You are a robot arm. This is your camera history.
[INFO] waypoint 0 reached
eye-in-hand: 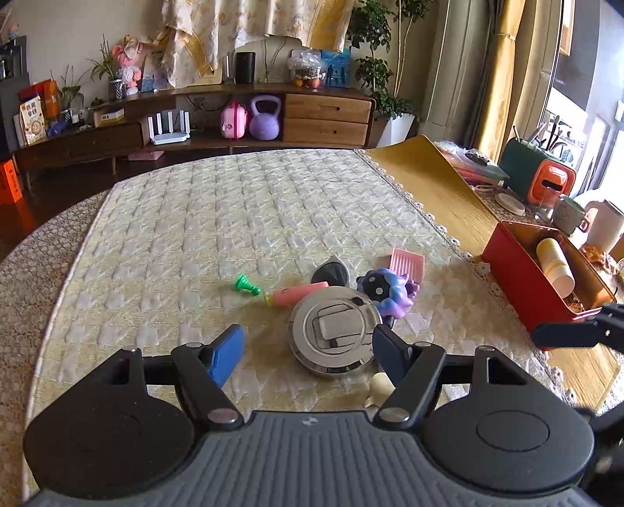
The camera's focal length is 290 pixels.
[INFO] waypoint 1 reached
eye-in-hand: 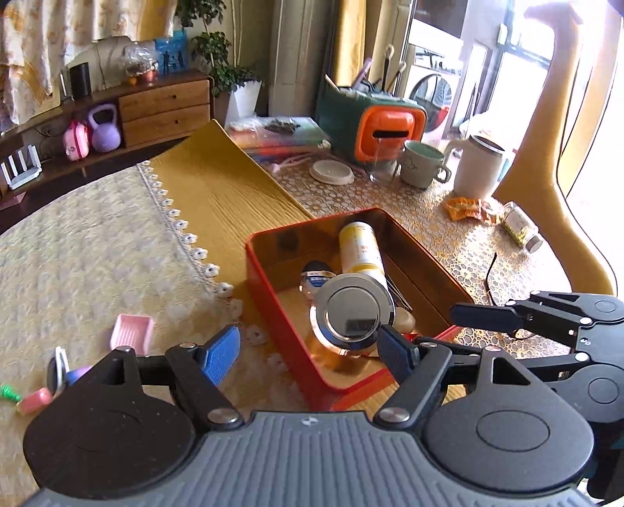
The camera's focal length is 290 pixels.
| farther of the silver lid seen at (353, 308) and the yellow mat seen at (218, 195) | The yellow mat. |
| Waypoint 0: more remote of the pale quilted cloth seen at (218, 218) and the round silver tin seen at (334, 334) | The pale quilted cloth. |
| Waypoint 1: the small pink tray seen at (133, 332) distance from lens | 25.5 cm. |
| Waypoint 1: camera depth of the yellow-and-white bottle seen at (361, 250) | 31.1 cm. |
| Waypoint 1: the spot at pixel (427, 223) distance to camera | 45.9 cm. |
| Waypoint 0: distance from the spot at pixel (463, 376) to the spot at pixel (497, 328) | 25.7 cm. |
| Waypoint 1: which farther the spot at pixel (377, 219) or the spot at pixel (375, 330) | The spot at pixel (377, 219). |
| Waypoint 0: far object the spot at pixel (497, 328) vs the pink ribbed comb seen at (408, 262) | The pink ribbed comb seen at (408, 262). |
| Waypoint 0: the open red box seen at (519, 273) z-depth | 29.8 cm. |
